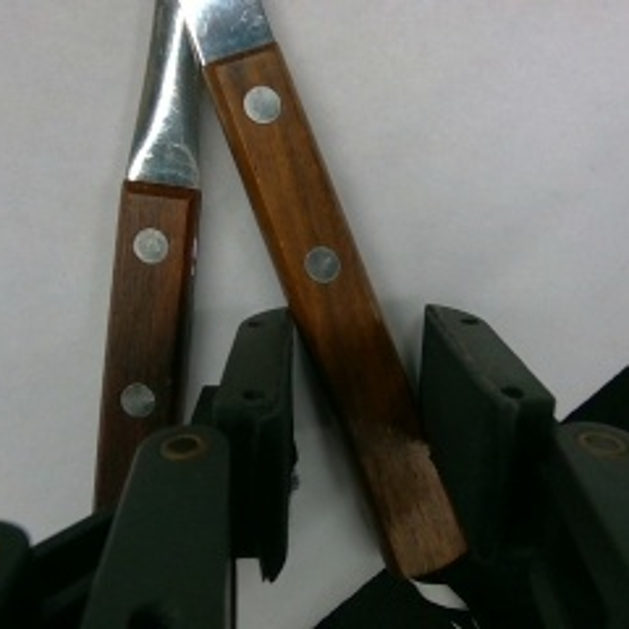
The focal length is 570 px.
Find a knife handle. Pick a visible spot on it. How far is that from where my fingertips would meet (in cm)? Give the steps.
Where the fingertips would meet: at (359, 352), depth ≈ 11.4 cm
Knife handle: at (297, 210), depth ≈ 8.6 cm
Forward = object depth − fingertip depth = 8.6 − 11.4 = -2.8 cm
Right of the fingertips ≈ -1.2 cm
Down from the fingertips ≈ -2.3 cm
Straight-line distance = √(forward² + right² + down²) = √((-2.8)² + (-1.2)² + (-2.3)²) = 3.8 cm
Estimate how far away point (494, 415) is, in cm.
6.9
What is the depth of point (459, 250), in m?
0.109
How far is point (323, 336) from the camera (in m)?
0.088
